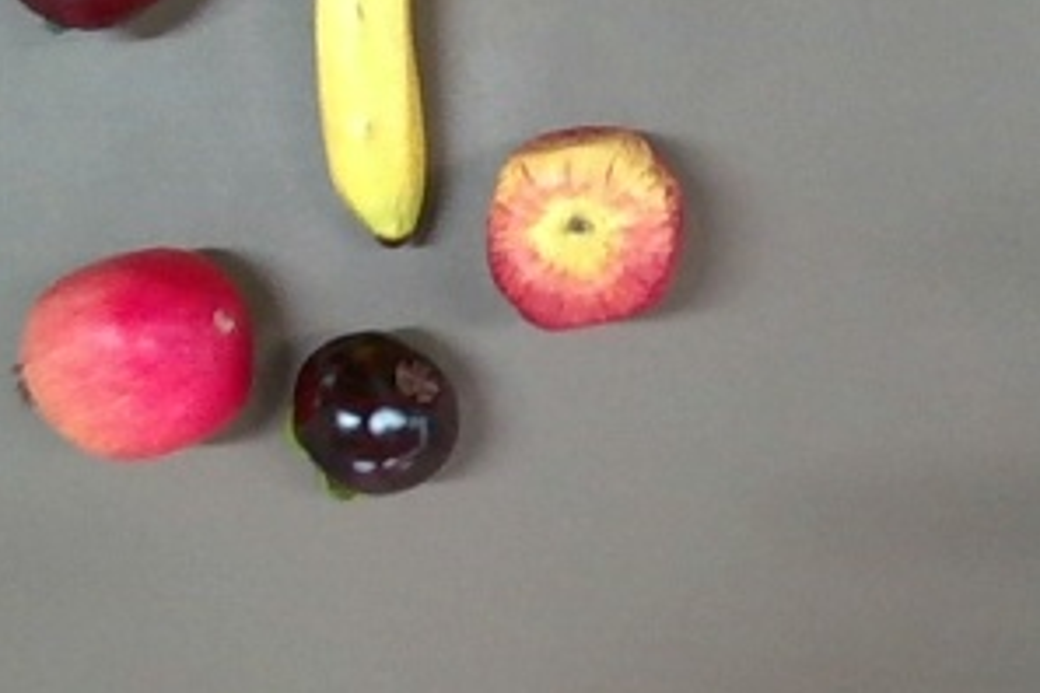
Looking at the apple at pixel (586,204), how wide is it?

Around 6.4 cm across.

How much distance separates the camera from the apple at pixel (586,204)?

That's 44.5 cm.

